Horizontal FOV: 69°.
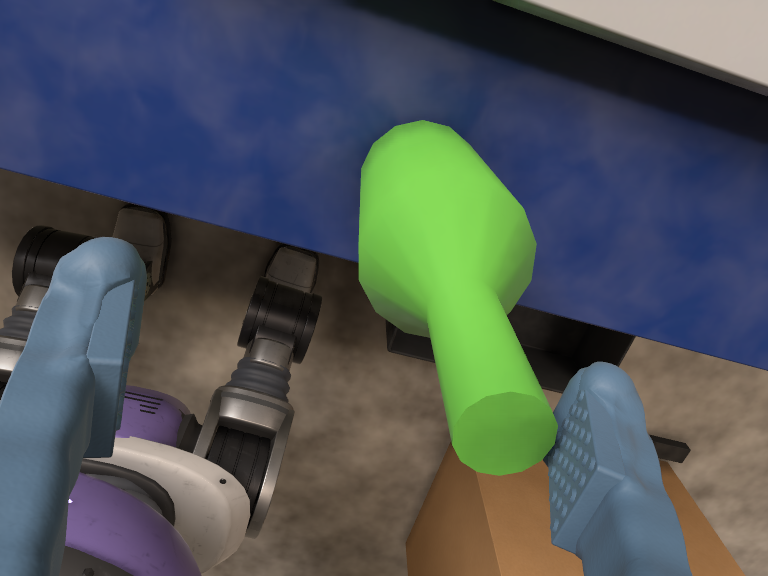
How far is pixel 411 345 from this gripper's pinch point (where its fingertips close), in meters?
1.084

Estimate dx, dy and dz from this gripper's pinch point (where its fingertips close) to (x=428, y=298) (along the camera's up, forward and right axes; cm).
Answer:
(1.2, 4.2, 2.0)

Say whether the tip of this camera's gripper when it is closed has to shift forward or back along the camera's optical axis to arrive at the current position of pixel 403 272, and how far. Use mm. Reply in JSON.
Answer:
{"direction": "forward", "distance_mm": 53}

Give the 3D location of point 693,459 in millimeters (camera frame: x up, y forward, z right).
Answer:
(-484, 1565, 874)

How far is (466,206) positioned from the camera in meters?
0.192

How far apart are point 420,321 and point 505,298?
2.9 centimetres

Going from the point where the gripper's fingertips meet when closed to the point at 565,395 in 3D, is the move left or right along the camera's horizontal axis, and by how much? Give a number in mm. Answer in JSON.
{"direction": "right", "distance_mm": 50}

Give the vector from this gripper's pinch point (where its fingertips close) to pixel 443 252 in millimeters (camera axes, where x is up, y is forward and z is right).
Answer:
(27, 46, 25)

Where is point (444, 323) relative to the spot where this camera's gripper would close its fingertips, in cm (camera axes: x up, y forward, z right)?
(0.6, 2.1, 2.2)

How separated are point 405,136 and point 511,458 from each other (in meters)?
0.189

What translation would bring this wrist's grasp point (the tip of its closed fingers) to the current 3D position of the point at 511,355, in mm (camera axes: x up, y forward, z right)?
(-1, 0, 36)

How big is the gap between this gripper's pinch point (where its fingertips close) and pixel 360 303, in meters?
1.188

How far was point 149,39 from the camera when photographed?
287 millimetres

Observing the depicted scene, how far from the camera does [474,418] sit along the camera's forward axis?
123mm

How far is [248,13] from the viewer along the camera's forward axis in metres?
0.283

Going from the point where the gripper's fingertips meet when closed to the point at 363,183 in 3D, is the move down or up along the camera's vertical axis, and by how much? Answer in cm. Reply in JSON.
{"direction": "up", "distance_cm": 6.8}

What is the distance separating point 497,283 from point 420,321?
0.028 metres

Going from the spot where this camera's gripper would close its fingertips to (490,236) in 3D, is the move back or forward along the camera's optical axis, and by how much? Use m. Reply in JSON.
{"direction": "forward", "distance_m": 0.052}

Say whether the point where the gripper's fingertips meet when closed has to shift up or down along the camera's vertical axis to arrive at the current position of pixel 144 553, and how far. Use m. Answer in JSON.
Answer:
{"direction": "down", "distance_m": 0.206}

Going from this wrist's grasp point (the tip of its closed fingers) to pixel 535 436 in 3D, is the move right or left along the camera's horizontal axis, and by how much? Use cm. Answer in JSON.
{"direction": "right", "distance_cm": 4.0}
